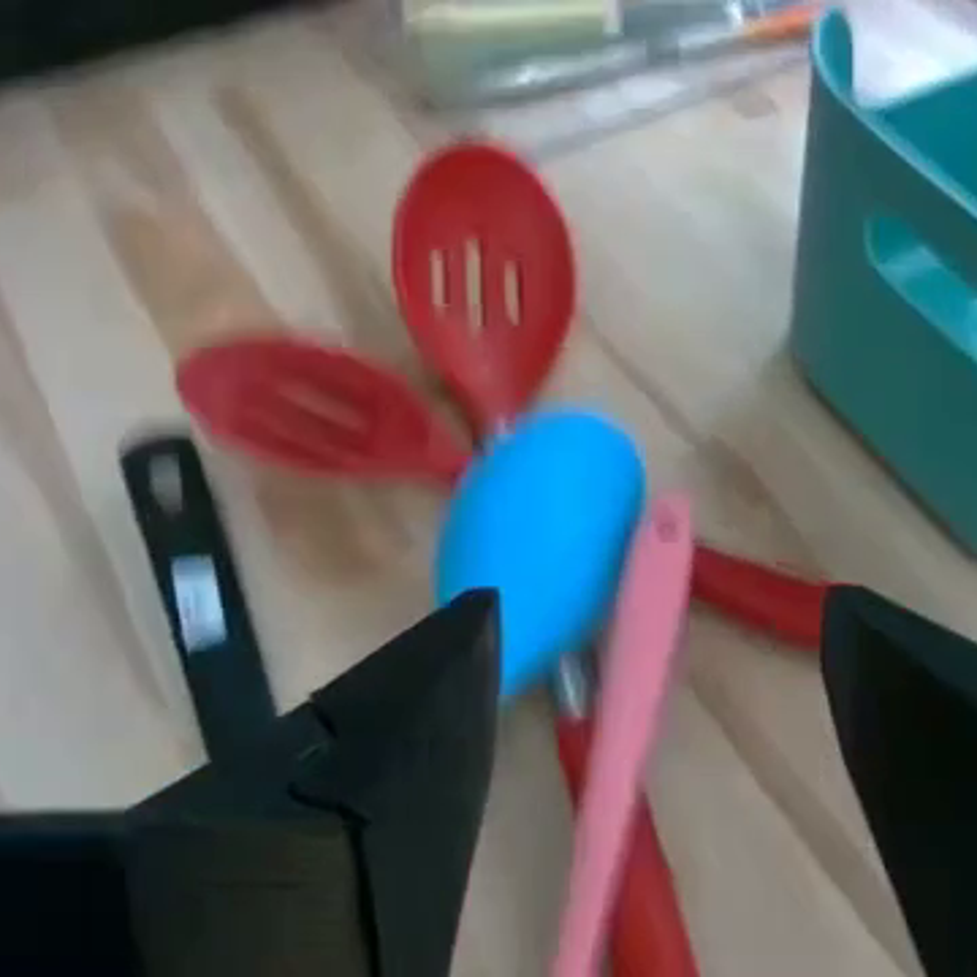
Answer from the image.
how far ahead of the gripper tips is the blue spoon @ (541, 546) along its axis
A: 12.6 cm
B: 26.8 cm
A
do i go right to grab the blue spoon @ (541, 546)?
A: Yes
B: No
B
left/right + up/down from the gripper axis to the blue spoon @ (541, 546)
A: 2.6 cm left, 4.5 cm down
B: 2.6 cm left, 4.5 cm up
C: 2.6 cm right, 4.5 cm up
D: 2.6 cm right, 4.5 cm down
A
